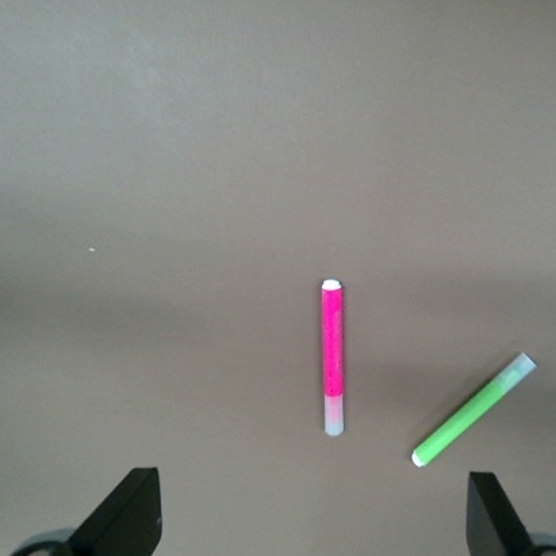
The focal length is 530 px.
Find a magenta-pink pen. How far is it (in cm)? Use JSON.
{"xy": [330, 291], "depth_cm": 41.7}
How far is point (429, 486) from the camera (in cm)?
46.5
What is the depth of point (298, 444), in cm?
45.9
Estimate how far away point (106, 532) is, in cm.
11.7
